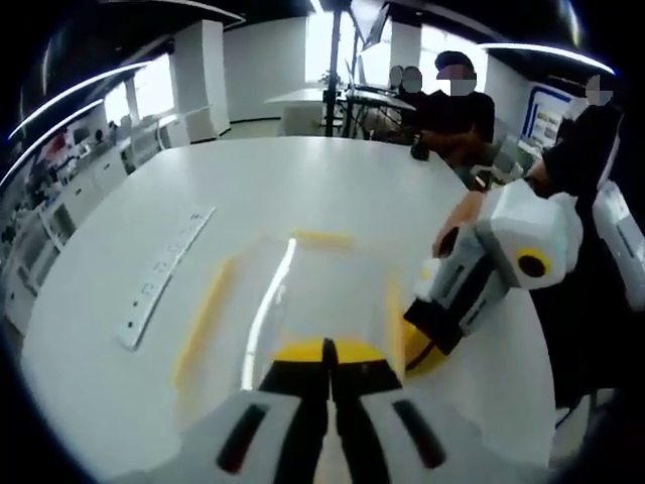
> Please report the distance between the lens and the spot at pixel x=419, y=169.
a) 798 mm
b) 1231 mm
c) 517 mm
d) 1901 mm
c
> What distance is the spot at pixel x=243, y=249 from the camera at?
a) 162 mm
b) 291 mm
b
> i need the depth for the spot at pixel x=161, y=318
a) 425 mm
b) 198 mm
b
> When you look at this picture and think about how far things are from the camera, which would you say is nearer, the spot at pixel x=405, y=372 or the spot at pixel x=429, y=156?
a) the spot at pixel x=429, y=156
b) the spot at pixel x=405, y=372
b
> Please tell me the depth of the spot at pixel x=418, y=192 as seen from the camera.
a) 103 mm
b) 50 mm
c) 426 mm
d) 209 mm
c
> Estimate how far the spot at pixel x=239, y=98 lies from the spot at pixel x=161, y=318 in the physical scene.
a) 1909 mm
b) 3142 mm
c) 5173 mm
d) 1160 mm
c
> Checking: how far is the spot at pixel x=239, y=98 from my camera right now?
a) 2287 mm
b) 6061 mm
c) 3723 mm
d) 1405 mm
c
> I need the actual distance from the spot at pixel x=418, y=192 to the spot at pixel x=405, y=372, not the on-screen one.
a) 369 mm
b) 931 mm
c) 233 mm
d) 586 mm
a
